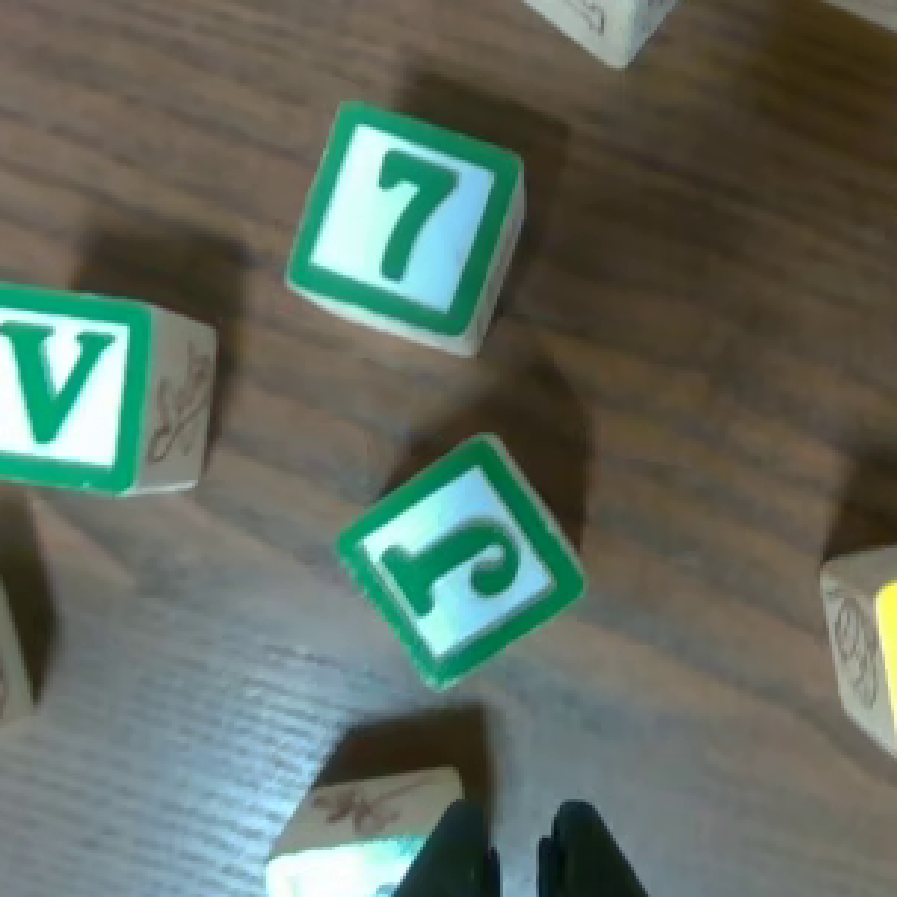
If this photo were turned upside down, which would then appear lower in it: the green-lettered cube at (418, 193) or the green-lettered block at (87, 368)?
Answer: The green-lettered cube
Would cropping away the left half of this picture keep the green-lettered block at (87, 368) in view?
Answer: No
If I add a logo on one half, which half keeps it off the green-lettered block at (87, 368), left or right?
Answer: Right
